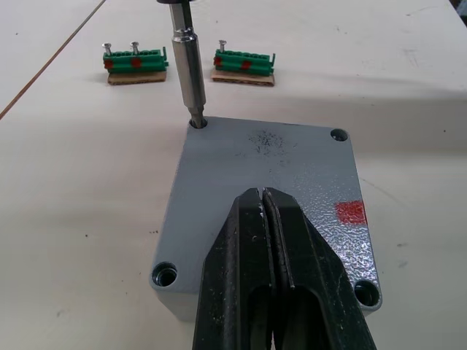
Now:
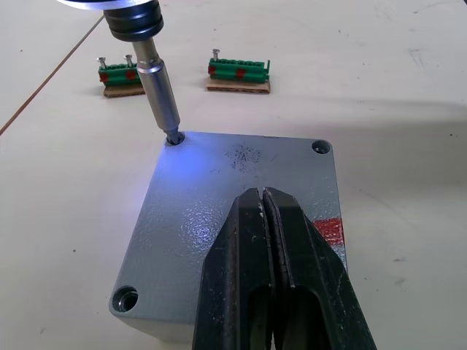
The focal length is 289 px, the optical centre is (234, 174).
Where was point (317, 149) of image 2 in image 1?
[334, 137]
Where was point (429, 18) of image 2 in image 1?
[421, 21]
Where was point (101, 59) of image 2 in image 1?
[106, 45]
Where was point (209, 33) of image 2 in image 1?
[211, 25]
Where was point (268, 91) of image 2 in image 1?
[272, 84]
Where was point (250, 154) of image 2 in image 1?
[273, 140]
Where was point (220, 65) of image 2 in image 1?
[226, 56]
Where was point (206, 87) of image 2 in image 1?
[212, 78]
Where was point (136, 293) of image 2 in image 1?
[172, 269]
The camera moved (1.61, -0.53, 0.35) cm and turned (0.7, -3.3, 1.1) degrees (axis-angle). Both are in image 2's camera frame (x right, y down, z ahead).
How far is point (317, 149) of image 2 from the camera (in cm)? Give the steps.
In image 1: (334, 137)
Lens distortion: small
With the camera's turn undone = (334, 137) rotated by (-0.7, 3.3, -1.1) degrees = (352, 138)
Parallax in x = 352 - 317 = 35 px
Pixels from centre = 352 - 234 = 118 px
Depth = (focal length * move right - pixels from centre * move ahead) / parallax = (289 * 1.61 - 118 * 0.35) / 35 = (465.29 - 41.3) / 35 = 423.99 / 35 = 12.1 cm
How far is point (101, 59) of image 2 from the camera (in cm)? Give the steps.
In image 1: (106, 45)
Lens distortion: small
With the camera's turn undone = (106, 45) rotated by (-0.7, 3.3, -1.1) degrees = (124, 54)
Parallax in x = 124 - 101 = 23 px
Pixels from centre = 124 - 234 = -110 px
Depth = (focal length * move right - pixels from centre * move ahead) / parallax = (289 * 1.61 - (-110) * 0.35) / 23 = (465.29 - (-38.5)) / 23 = 503.79 / 23 = 21.9 cm
